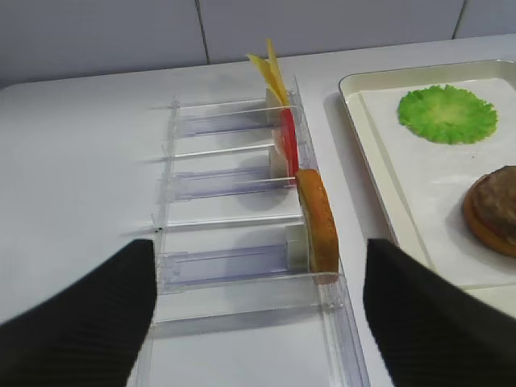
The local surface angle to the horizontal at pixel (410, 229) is 22 deg.
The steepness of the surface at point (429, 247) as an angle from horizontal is 1 deg.
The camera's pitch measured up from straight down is 41 deg.
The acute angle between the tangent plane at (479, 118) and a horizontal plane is 6 deg.
